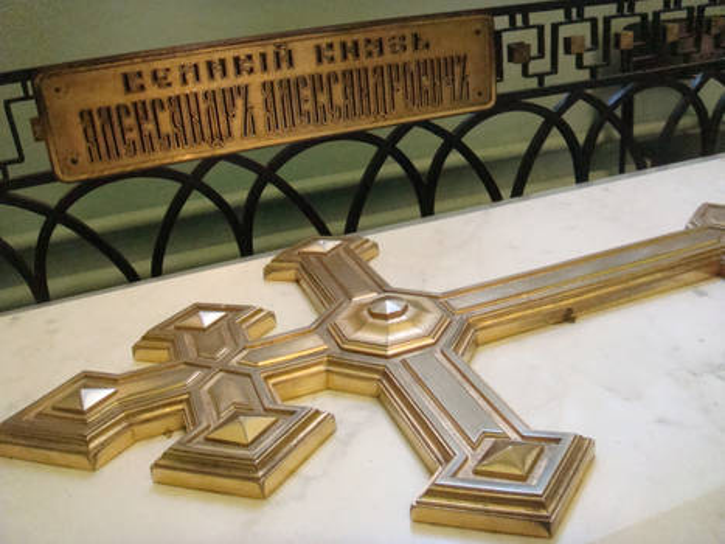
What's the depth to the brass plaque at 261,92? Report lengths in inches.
Depth: 50.1 inches.

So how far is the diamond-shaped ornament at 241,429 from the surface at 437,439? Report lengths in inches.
Close to 6.1 inches.

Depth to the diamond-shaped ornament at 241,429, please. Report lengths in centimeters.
Maybe 90.8 centimeters.

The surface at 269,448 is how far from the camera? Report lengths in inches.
35.3 inches from the camera.

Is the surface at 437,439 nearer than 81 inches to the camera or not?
yes

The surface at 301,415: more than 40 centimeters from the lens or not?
yes

